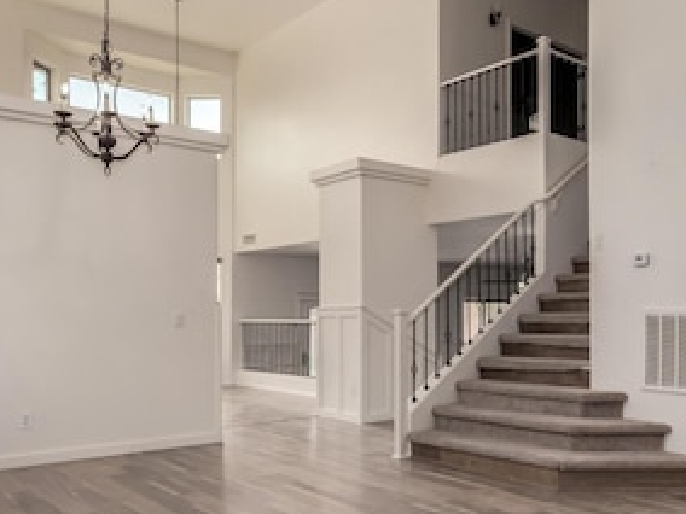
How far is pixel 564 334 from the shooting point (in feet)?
19.7

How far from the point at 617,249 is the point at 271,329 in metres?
7.60

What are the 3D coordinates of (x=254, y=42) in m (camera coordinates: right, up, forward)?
(-1.33, 3.48, 12.57)

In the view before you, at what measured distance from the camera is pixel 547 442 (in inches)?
190

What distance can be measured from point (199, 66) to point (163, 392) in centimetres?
783

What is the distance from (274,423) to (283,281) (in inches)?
207

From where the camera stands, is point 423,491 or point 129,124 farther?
point 129,124

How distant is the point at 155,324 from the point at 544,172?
3844 mm

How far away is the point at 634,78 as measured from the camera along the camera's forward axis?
4944 millimetres

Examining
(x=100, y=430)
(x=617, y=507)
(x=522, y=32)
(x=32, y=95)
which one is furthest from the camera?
(x=32, y=95)

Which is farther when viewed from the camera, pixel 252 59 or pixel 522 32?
pixel 252 59

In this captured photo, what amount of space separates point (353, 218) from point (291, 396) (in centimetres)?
336

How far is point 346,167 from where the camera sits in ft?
26.6

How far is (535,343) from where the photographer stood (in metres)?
5.95

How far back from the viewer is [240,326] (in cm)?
1232

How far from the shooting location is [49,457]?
592 centimetres

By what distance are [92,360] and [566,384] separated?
3.78m

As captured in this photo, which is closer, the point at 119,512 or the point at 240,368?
the point at 119,512

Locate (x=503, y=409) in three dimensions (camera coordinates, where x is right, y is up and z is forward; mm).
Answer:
(1280, -1210, 5525)

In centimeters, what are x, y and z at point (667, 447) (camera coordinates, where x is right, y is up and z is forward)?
(221, -130, 455)

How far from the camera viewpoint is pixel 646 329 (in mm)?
4743

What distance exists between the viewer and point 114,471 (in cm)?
552

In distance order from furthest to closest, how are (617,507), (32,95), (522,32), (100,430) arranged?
(32,95)
(522,32)
(100,430)
(617,507)
